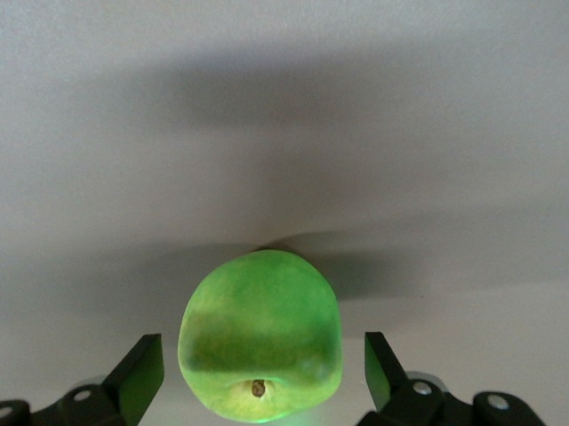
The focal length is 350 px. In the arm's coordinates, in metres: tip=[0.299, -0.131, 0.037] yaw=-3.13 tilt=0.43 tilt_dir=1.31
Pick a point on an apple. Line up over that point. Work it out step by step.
Apple: pixel (260, 343)
Going straight down, the gripper lands at: (263, 339)
Gap right in the picture ≈ 0.002 m
Gap up in the picture ≈ 0.018 m
Picture right, in the arm's axes = (cos(yaw), sin(yaw)) = (cos(-3.13), sin(-3.13)) = (-1.000, -0.012)
Picture up, in the arm's axes = (-sin(yaw), cos(yaw)) = (0.012, -1.000)
Move = gap right × picture right + gap up × picture up = 0.002 × (-1.000, -0.012) + 0.018 × (0.012, -1.000) = (-0.002, -0.018) m
Goal = tip + move = (0.299, -0.131) + (-0.002, -0.018) = (0.297, -0.149) m
Length of the move = √((-0.002)² + (-0.018)²) = 0.018 m
Lined up before the move (within 0.02 m)? 0.018 < 0.02, so yes
